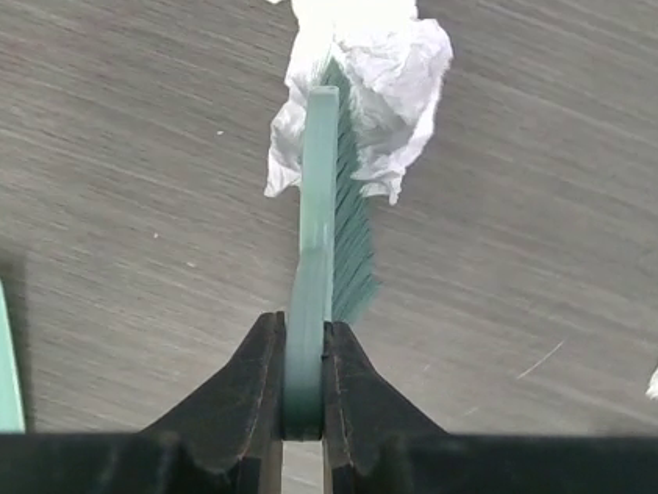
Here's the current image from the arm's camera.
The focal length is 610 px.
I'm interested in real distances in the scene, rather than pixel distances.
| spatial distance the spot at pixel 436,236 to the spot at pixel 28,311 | 20.1 centimeters. |
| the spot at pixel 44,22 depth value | 27.8 centimeters. |
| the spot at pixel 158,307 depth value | 29.5 centimeters. |
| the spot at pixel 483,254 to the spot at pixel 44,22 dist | 23.2 centimeters. |
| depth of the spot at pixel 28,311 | 29.3 centimeters. |
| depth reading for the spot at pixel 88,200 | 28.8 centimeters. |
